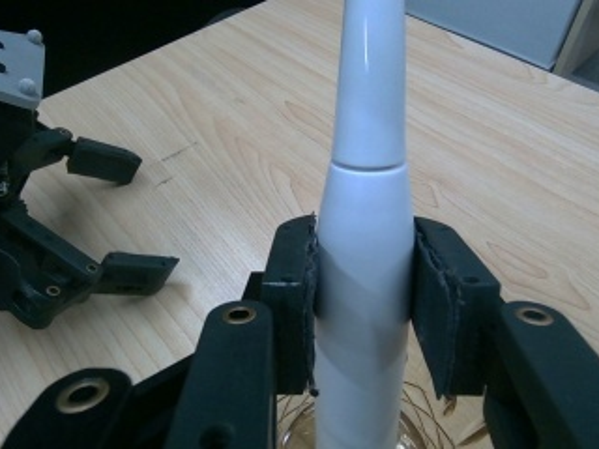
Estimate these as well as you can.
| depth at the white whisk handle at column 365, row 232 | 87 millimeters. |
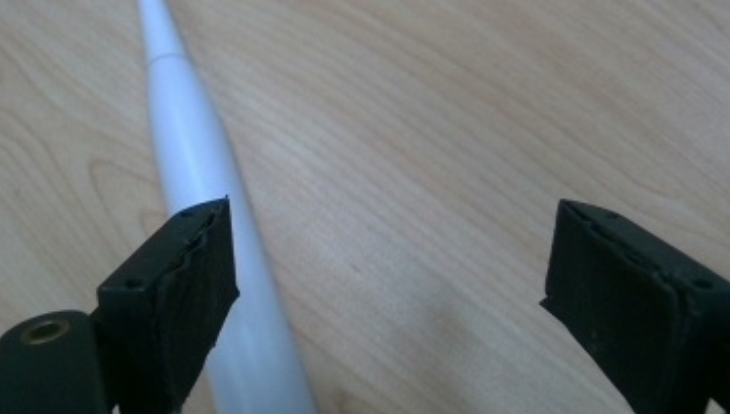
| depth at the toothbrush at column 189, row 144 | 142 millimeters. |
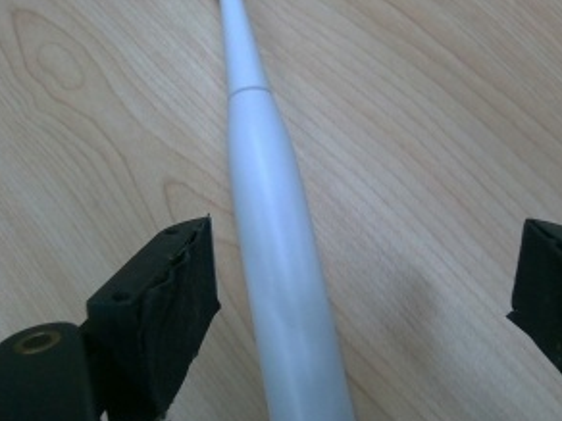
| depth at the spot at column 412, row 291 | 144 millimeters. |
